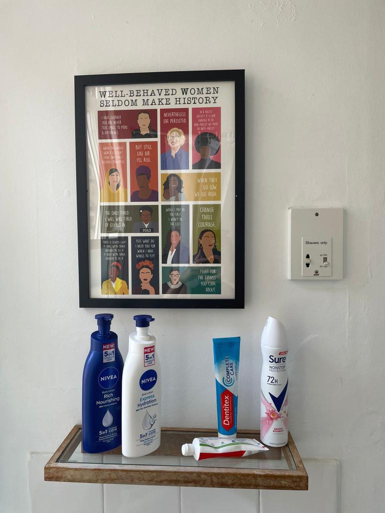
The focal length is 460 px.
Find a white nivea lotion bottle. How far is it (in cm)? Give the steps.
Position in the image: (141, 393)
Edges: (139, 455), (143, 315)
Apparent size = √((143 - 139)² + (455 - 315)²) = 140 px
True size ≈ 21.7 cm
Depth = focal length · true size / apparent size = 460 · 21.7 / 140 = 71.3 cm
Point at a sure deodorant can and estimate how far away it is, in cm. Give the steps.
Position in the image: (274, 385)
Edges: (272, 317), (274, 446)
Apparent size = √((274 - 272)² + (446 - 317)²) = 129 px
True size ≈ 20.5 cm
Depth = focal length · true size / apparent size = 460 · 20.5 / 129 = 73.1 cm
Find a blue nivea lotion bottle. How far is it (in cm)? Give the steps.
Position in the image: (102, 390)
Edges: (100, 452), (105, 313)
Apparent size = √((105 - 100)² + (452 - 313)²) = 139 px
True size ≈ 21.8 cm
Depth = focal length · true size / apparent size = 460 · 21.8 / 139 = 72.1 cm
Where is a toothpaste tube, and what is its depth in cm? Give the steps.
Position in the image: (227, 385)
Edges: (227, 338), (227, 437)
Apparent size = 437 - 338 = 99 px
True size ≈ 15.9 cm
Depth = focal length · true size / apparent size = 460 · 15.9 / 99 = 73.9 cm
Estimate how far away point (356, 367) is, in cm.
79.5
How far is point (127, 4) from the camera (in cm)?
79.0
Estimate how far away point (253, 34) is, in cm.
78.0
